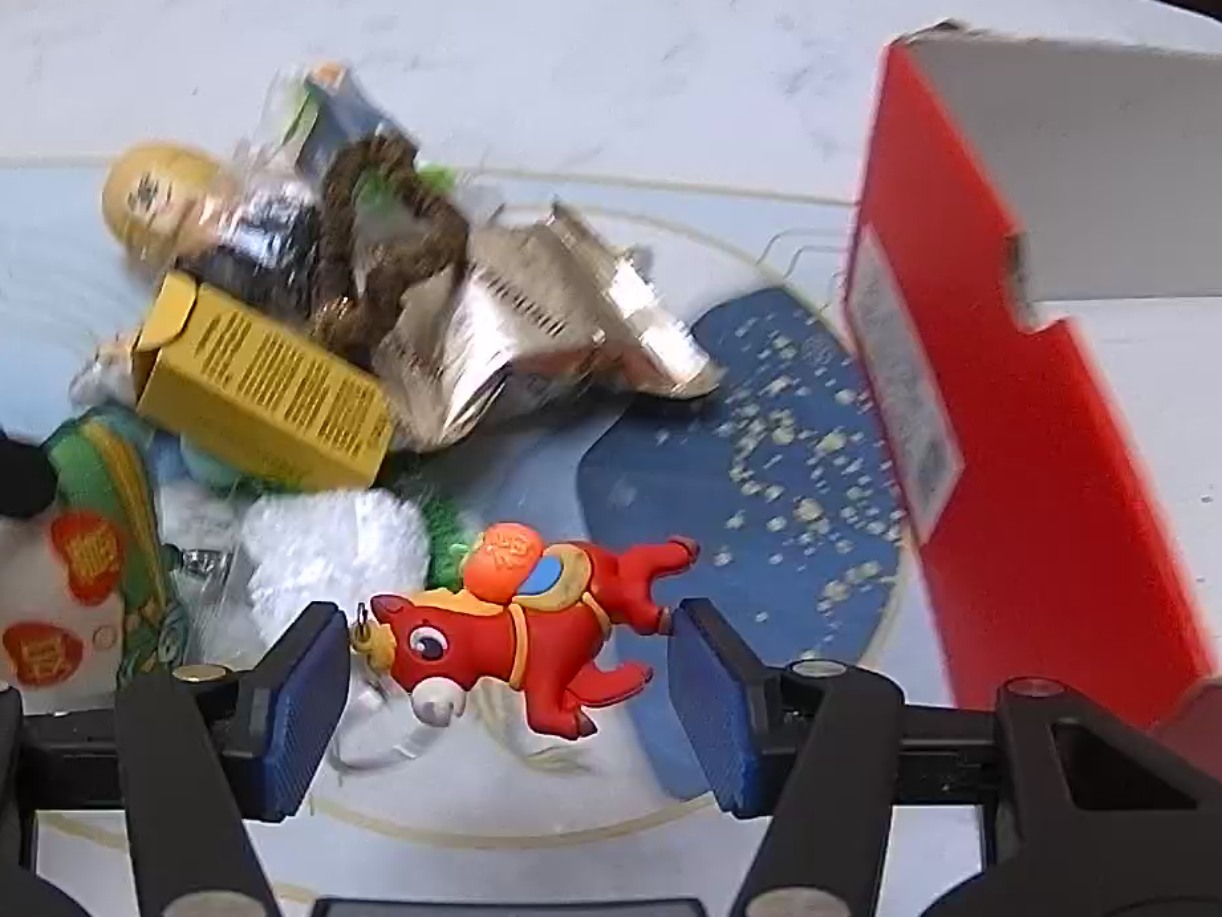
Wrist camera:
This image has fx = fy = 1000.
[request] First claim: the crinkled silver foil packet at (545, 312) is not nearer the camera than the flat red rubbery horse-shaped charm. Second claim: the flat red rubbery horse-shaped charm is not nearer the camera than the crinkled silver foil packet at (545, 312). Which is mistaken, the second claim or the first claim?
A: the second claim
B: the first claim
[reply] A
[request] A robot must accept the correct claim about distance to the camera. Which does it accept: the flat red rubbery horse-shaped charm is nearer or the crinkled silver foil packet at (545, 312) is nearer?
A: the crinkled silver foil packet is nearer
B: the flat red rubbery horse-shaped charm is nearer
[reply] B
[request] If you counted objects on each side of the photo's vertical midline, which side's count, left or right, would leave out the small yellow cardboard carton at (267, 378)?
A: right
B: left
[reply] A
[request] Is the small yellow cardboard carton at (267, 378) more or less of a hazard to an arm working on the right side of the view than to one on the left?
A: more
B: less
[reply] B
